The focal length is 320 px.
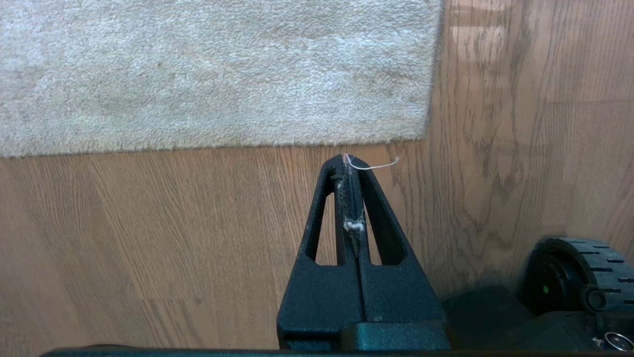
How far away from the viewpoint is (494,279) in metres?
0.530

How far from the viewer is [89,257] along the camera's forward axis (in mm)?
551

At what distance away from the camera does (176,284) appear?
56.7 centimetres

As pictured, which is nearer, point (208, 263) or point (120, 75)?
point (120, 75)

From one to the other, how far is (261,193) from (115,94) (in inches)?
9.15

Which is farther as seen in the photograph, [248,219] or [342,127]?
[248,219]

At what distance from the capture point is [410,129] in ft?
1.364

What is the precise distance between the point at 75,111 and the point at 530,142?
2.017 feet

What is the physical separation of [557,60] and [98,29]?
1.832ft

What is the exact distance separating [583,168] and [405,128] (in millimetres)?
261

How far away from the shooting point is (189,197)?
0.491 metres

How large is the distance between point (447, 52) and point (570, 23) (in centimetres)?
13.9

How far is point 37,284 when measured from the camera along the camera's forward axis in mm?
581

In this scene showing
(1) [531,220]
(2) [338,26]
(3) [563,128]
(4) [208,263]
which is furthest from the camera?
(4) [208,263]

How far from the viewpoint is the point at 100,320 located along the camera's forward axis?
612 millimetres

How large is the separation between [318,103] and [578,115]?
33.6 cm

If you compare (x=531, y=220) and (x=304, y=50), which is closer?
(x=304, y=50)

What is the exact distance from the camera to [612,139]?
42.4 centimetres

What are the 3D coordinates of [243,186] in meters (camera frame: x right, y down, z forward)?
(-0.110, 0.000, 0.479)

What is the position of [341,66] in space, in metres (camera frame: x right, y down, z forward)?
(0.028, -0.145, 0.388)

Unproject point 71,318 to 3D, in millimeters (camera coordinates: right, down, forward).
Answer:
(-470, 251, 613)

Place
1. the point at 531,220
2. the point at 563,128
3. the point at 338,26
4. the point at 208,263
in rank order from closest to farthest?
the point at 338,26, the point at 563,128, the point at 531,220, the point at 208,263

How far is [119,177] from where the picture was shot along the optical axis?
1.586 feet
